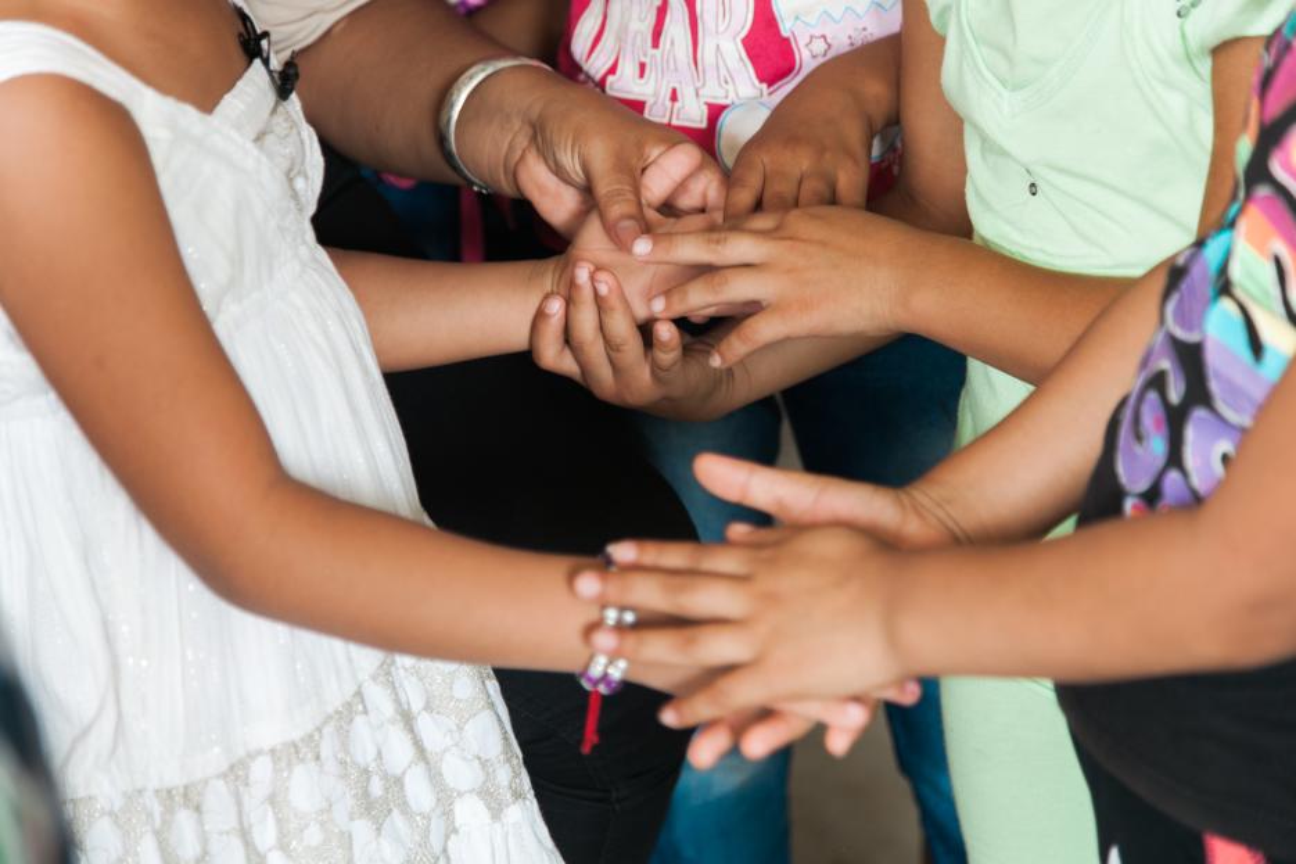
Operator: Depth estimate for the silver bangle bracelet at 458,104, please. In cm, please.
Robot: Its depth is about 118.6 centimetres.
